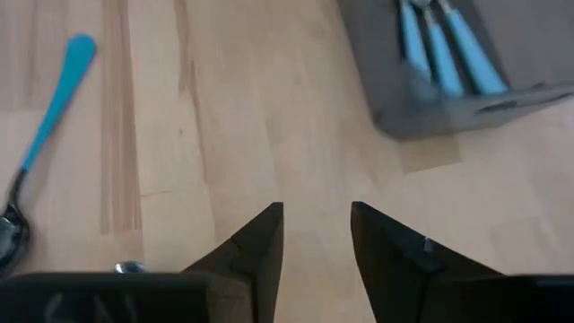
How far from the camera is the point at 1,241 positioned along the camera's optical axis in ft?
0.56

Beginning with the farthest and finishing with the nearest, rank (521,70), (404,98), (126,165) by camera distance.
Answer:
(521,70)
(126,165)
(404,98)

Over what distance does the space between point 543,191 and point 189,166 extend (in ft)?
0.84

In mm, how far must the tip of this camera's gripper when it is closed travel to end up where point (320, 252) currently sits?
95

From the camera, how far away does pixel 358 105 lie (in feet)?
0.73

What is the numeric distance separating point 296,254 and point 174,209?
0.09m

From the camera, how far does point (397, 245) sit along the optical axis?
7.0cm

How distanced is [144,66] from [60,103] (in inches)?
2.54

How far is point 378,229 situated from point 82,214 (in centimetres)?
19.8

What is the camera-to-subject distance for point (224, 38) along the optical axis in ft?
0.77

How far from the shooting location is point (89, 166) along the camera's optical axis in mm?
202

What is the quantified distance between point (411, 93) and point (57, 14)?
0.28m

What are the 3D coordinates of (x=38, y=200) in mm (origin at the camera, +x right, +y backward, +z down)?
(-168, -194, 26)

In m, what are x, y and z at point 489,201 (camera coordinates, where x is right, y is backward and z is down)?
(0.145, -0.208, 0.028)

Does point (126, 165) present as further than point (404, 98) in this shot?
Yes

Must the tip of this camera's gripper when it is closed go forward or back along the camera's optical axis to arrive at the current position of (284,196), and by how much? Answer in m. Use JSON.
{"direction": "forward", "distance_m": 0.093}

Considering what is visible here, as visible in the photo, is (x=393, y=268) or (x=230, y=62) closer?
(x=393, y=268)

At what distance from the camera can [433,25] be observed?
0.23 meters

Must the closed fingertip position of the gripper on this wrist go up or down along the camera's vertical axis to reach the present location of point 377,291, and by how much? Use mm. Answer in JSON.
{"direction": "down", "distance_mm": 18}

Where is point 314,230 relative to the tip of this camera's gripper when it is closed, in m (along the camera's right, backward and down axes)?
(0.007, -0.088, 0.027)

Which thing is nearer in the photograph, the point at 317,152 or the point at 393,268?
the point at 393,268

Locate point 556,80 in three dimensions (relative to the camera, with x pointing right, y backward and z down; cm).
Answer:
(19.9, -21.4, -6.1)

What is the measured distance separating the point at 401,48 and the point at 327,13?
0.07m

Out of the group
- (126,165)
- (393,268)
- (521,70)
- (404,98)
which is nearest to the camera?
(393,268)

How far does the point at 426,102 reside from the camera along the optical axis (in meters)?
0.16

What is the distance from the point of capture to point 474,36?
0.24 m

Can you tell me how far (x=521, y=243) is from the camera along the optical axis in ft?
0.66
